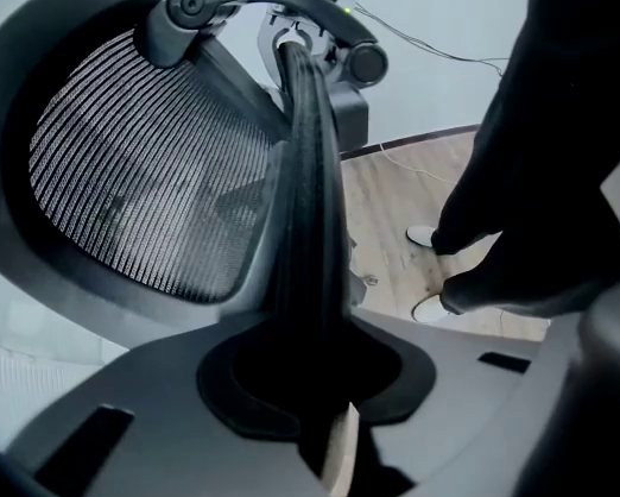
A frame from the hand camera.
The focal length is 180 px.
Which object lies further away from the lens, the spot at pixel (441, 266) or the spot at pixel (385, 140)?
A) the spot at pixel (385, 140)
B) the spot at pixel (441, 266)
A)
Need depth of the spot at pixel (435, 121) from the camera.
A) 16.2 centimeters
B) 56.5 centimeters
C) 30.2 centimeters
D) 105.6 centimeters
D)
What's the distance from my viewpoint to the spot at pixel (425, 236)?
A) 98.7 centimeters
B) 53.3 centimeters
A)
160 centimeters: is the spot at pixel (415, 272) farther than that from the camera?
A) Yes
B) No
B)
